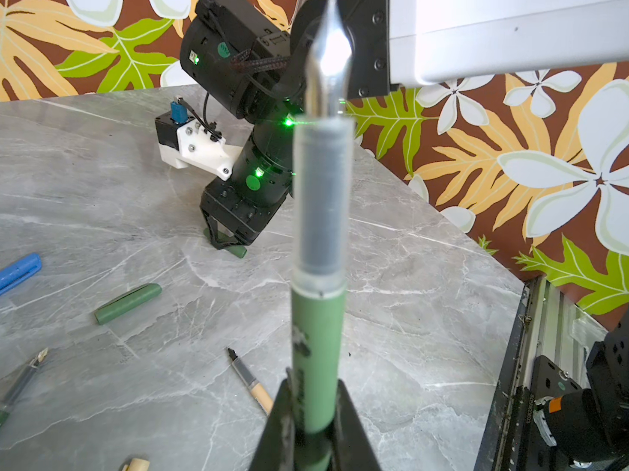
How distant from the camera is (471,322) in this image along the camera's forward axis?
44.2cm

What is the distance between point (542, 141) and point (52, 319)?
0.708 metres

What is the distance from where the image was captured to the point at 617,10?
13.6 centimetres

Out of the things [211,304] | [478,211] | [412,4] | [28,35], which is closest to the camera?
[412,4]

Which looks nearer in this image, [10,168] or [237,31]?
[237,31]

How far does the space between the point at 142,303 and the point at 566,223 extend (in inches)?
26.56

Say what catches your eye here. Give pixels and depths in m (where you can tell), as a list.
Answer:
- green pen [317, 318]
- blue cap [1, 279]: 0.252 m

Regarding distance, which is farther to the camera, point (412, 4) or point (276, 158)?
point (276, 158)

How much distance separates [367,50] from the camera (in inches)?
6.71

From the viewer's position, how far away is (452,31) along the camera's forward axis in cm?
15.8

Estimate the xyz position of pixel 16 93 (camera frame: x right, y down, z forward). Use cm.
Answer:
(-41.6, -18.6, 39.4)

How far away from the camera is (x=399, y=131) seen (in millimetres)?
650

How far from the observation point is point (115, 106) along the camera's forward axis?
45.3 centimetres

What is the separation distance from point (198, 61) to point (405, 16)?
0.505ft

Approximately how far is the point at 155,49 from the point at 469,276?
2.159 feet

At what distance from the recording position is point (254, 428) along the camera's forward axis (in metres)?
0.262

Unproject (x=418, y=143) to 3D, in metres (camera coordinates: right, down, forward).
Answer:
(0.227, -0.188, 0.632)

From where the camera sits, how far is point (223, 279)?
1.113 feet
